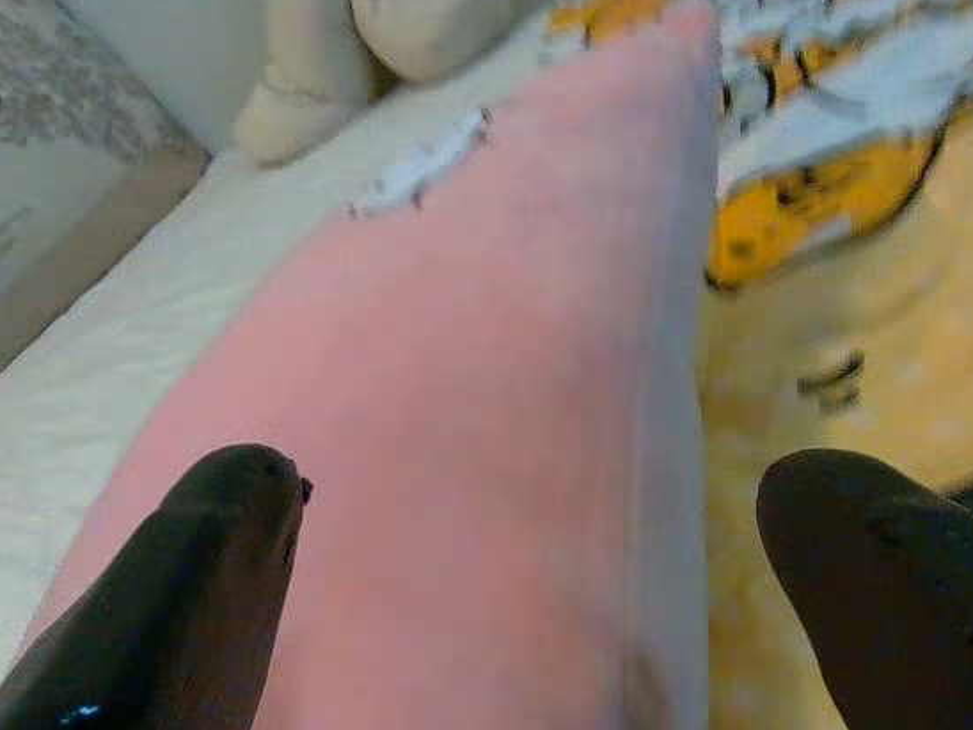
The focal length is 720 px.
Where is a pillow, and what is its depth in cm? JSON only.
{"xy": [464, 357], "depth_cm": 18.5}
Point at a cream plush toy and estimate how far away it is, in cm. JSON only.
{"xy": [336, 47], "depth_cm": 104.0}
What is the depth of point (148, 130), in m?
1.304
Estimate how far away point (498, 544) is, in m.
0.156
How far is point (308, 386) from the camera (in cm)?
19.6
